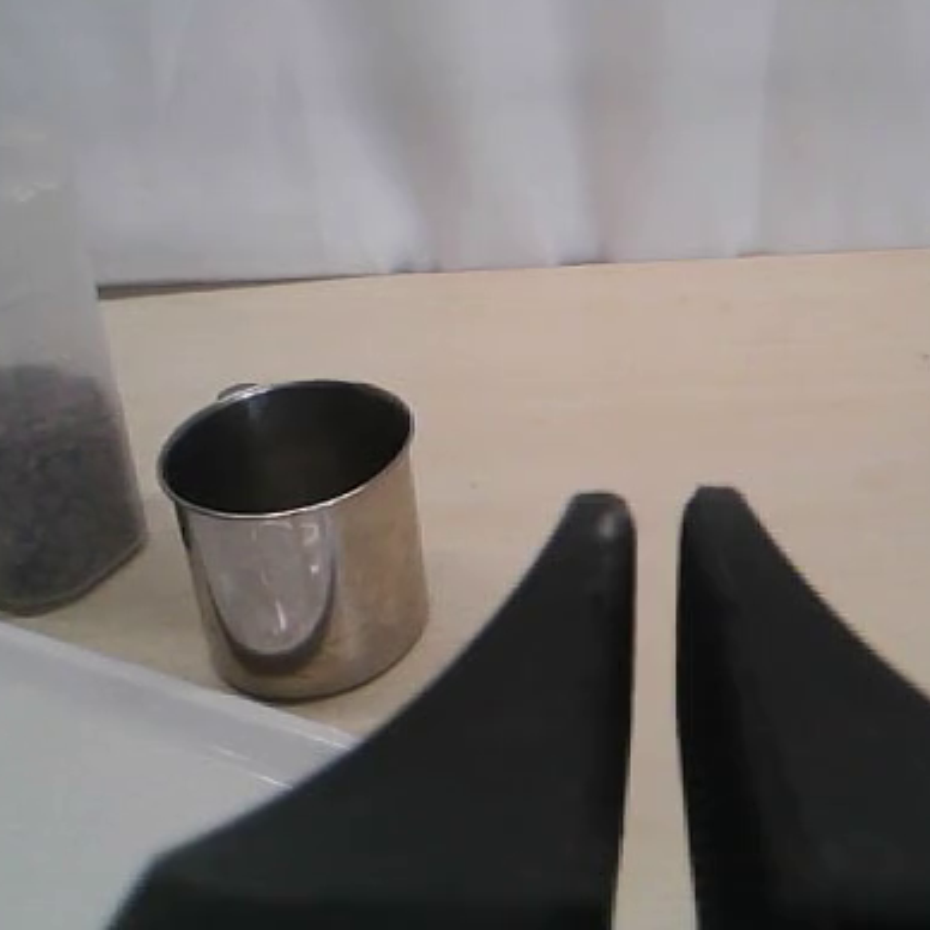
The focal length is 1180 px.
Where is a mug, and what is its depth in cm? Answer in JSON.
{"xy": [286, 475], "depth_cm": 44.2}
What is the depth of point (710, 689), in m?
0.09
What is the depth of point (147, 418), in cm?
57.5
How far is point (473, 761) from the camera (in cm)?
6.8
